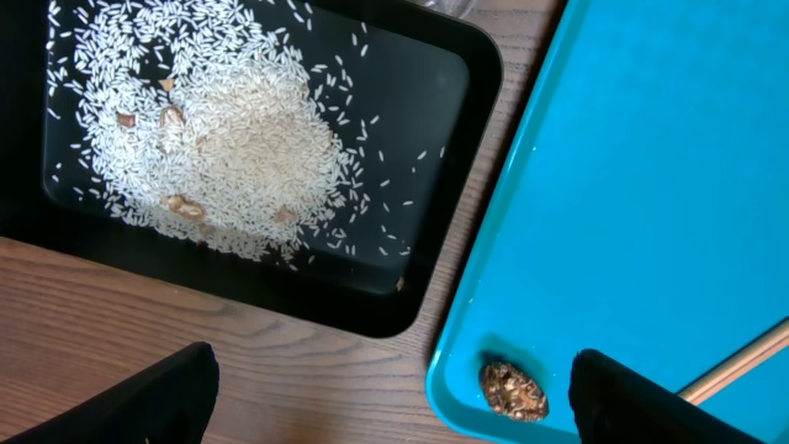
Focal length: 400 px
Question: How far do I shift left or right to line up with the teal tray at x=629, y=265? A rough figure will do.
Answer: right: 162 millimeters

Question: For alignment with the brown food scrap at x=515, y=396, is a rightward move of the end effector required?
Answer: yes

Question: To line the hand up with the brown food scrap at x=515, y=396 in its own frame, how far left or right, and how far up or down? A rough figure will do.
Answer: right: 84 millimeters; down: 157 millimeters

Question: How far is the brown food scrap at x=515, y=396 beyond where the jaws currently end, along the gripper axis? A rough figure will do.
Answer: 124 millimeters

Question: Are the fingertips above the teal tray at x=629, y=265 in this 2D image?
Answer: no

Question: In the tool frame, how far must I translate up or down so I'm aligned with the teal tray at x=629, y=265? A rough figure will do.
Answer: down: 75 millimeters

